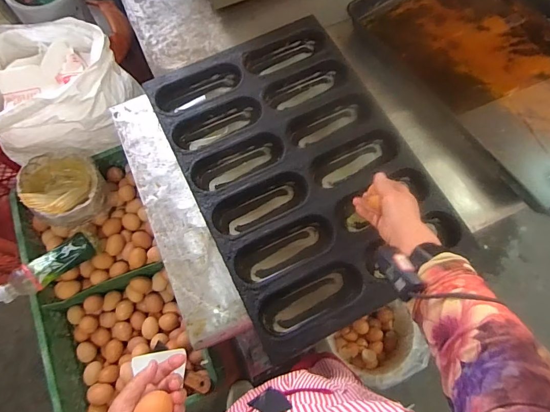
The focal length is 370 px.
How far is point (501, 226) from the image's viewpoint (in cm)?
147.3

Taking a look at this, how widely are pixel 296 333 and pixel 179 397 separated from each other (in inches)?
8.25

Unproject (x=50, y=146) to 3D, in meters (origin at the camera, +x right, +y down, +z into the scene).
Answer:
(-0.555, -0.147, 0.941)

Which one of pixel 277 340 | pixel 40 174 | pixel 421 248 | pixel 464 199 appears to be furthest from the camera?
pixel 40 174

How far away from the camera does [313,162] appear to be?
737 mm

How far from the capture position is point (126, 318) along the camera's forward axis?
0.926 metres

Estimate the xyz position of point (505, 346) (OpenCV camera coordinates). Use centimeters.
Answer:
(21.3, 13.0, 34.0)

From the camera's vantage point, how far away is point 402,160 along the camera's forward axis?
27.72 inches

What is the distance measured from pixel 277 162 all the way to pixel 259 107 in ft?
0.425

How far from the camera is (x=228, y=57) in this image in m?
0.803

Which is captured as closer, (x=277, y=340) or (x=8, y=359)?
(x=277, y=340)

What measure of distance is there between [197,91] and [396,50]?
0.442 m

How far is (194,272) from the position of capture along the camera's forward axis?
2.207 feet

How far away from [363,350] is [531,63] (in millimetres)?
858

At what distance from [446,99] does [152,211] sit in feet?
2.150

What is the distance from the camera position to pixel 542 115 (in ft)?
2.500

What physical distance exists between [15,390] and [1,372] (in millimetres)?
76

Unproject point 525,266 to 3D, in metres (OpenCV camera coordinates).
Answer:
(0.963, 0.233, 1.415)

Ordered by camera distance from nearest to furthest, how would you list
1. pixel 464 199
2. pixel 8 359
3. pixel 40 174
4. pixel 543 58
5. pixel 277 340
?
pixel 277 340
pixel 464 199
pixel 543 58
pixel 40 174
pixel 8 359

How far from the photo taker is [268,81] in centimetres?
75.8

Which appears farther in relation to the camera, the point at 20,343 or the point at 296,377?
the point at 20,343

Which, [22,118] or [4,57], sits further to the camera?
[4,57]

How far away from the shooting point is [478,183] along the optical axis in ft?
2.431
